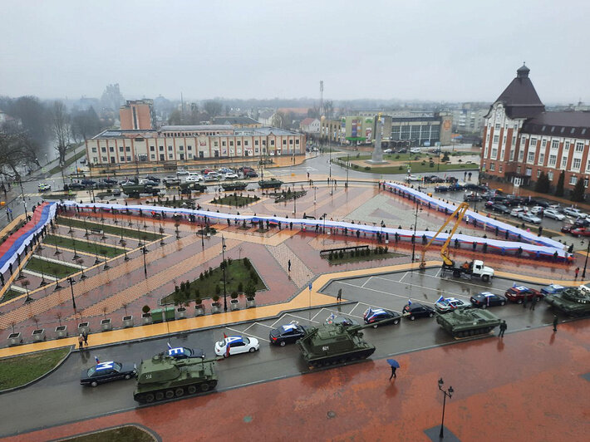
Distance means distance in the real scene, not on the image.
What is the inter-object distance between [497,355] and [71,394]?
879 inches

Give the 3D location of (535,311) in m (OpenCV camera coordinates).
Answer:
(16.41, 6.15, 27.09)

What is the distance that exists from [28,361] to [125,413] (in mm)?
7595

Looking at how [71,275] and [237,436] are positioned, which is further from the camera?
[71,275]

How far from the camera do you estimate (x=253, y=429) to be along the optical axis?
17.0 meters

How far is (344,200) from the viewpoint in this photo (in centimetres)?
5762

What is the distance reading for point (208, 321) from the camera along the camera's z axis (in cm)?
2548

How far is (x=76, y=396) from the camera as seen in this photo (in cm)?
1908

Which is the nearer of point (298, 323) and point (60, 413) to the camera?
point (60, 413)

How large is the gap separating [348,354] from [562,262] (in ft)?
83.9

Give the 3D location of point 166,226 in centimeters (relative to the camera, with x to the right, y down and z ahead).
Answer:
(-1466, 62, 4538)

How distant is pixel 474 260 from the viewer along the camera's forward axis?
34.7 m

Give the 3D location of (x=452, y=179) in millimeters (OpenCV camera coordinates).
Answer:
(27397, -7301, 69125)

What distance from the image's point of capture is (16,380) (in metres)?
20.0

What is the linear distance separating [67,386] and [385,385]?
15782mm

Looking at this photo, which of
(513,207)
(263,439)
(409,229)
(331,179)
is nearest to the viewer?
(263,439)

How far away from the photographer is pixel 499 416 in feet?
57.9

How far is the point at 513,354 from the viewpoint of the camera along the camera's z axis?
22234 millimetres

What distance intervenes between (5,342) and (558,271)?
134 feet

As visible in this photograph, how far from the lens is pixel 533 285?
3091 centimetres

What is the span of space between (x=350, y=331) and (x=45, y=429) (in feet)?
49.0

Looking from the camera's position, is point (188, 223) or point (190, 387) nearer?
point (190, 387)

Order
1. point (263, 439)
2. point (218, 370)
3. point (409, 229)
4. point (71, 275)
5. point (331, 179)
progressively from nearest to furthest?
point (263, 439) → point (218, 370) → point (71, 275) → point (409, 229) → point (331, 179)
